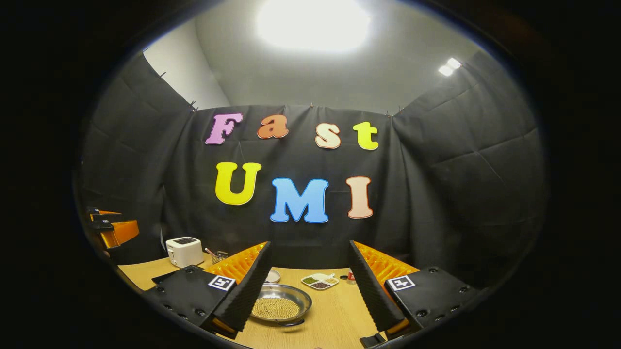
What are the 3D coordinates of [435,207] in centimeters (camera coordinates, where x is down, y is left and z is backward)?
(17.0, -63.9, -60.5)

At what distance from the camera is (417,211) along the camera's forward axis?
716 mm

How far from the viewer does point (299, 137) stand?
109.9 centimetres

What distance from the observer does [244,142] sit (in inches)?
41.63

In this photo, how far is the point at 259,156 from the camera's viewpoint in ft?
3.39

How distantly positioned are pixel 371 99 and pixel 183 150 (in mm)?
2884

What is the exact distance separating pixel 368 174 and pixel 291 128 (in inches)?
27.10

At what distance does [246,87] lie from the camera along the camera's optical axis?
204.2cm

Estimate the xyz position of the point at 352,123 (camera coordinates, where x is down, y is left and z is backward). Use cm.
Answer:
(-51.0, -33.8, -117.3)

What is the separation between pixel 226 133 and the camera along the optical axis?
104.9 cm

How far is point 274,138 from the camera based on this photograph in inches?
42.61

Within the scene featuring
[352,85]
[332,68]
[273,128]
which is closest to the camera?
[273,128]

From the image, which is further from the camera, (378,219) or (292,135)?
(292,135)

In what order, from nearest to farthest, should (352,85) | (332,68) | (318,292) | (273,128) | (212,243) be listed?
(318,292) < (212,243) < (273,128) < (332,68) < (352,85)

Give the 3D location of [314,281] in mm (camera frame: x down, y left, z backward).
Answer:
(590, -15, -623)

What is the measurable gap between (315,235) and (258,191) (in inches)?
19.01

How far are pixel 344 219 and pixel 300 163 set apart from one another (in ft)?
1.68

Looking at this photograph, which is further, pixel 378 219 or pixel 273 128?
pixel 273 128

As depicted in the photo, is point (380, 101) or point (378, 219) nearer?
point (378, 219)

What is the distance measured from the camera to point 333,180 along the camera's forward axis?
3.322 ft

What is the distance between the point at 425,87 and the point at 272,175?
297.3cm

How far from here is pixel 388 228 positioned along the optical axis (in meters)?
0.89

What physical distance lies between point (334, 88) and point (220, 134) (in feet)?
6.75
